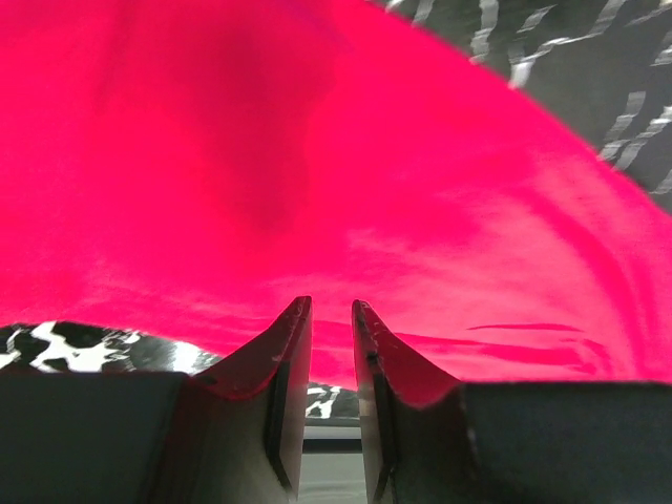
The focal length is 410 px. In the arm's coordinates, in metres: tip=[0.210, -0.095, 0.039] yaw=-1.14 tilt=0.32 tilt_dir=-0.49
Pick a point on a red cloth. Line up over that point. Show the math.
Red cloth: at (215, 160)
Going straight down, the gripper lands at: (315, 257)
Error right in the picture ~ -0.033 m
Error up in the picture ~ 0.048 m
Picture right, in the arm's axes = (cos(yaw), sin(yaw)) = (cos(-1.14), sin(-1.14)) = (0.418, -0.909)
Picture up, in the arm's axes = (-sin(yaw), cos(yaw)) = (0.909, 0.418)
Move = error right * picture right + error up * picture up = -0.033 * (0.418, -0.909) + 0.048 * (0.909, 0.418) = (0.030, 0.050) m
Goal = tip + move = (0.210, -0.095) + (0.030, 0.050) = (0.240, -0.045) m
Distance to move = sqrt(0.030**2 + 0.050**2) = 0.058 m
Already lined up (within 0.02 m)? 0.058 >= 0.02, so no
